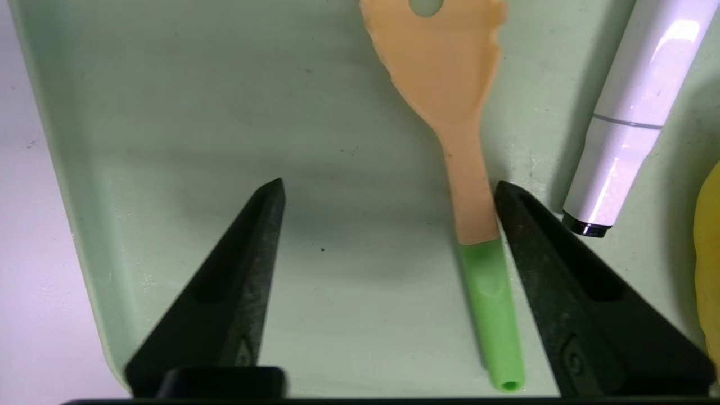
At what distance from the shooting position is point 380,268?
139mm

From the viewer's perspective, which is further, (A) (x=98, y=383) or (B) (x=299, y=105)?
(A) (x=98, y=383)

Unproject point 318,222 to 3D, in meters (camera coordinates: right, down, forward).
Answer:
(-0.015, 0.006, 0.133)

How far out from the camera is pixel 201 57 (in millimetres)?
113

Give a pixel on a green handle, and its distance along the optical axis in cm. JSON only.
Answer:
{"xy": [492, 315], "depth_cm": 13.2}

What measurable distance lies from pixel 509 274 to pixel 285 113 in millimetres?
100

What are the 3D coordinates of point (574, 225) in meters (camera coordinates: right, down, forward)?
(0.069, 0.007, 0.116)

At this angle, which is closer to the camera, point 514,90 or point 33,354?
point 514,90

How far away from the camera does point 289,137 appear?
0.399 ft

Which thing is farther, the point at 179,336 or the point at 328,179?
the point at 328,179

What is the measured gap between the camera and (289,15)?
107mm

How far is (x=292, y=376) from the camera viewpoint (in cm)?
16.4

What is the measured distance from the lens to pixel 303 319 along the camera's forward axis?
0.15 m

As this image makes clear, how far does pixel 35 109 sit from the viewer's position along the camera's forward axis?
125mm

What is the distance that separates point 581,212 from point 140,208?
154mm

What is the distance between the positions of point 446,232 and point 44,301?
176mm

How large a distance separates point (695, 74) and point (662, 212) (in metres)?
0.04

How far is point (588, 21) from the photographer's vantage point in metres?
0.10
